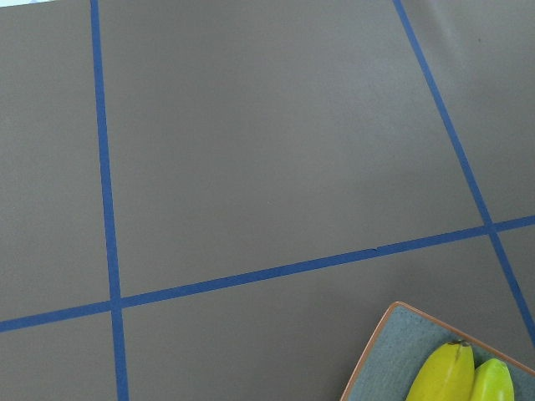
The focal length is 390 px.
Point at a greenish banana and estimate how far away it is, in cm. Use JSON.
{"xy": [445, 378], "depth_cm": 30.4}
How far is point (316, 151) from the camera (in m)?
0.45
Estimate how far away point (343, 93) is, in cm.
47.6
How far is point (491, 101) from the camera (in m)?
0.48
